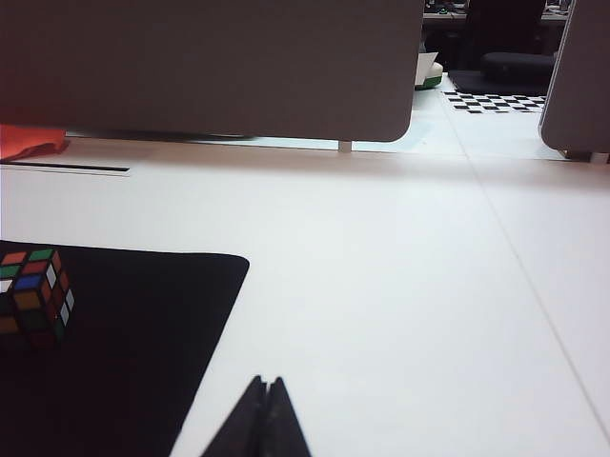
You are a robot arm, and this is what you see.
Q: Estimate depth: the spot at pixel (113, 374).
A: around 31.6 cm
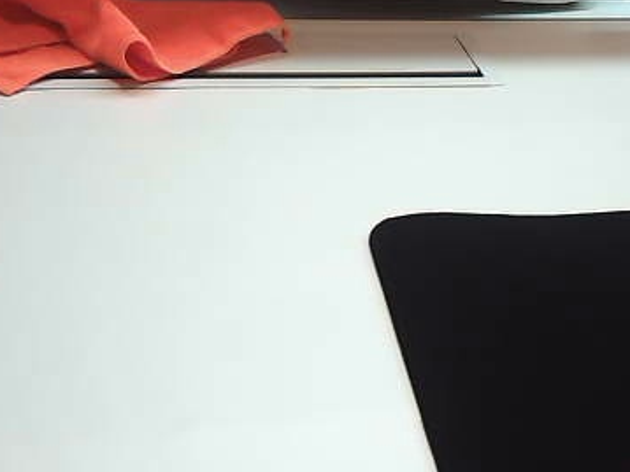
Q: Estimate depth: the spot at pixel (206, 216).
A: around 42.6 cm
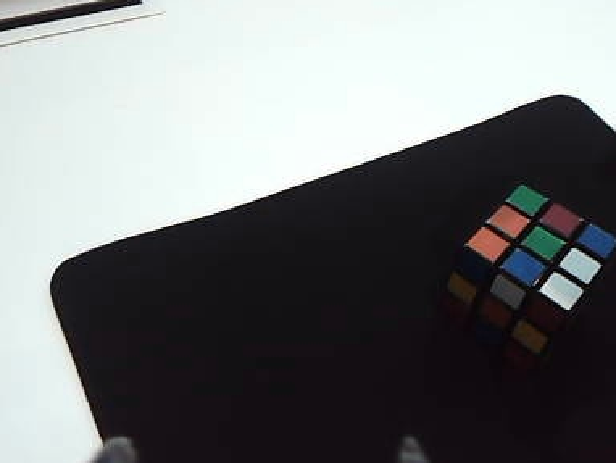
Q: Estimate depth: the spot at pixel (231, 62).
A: around 50.2 cm
